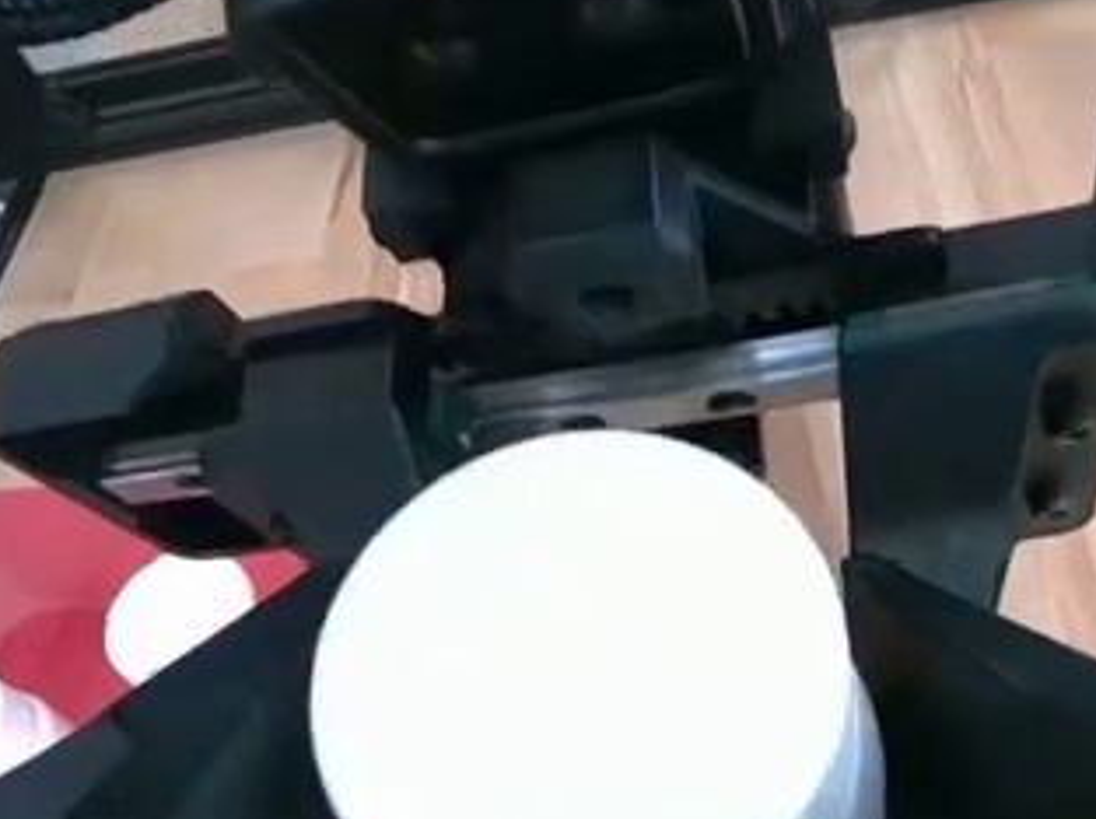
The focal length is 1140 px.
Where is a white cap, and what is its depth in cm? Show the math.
Position in the image: (600, 757)
Opposite edges: (335, 799), (847, 668)
Size in pixels = √((847 − 335)² + (799 − 668)²) = 528 px
Physical size ≈ 3.4 cm
Distance = focal length × physical size ÷ size in pixels = 1140 × 3.4 ÷ 528 = 7.3 cm
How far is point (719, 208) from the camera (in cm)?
13.2
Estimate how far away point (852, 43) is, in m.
0.532
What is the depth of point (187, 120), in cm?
62.0
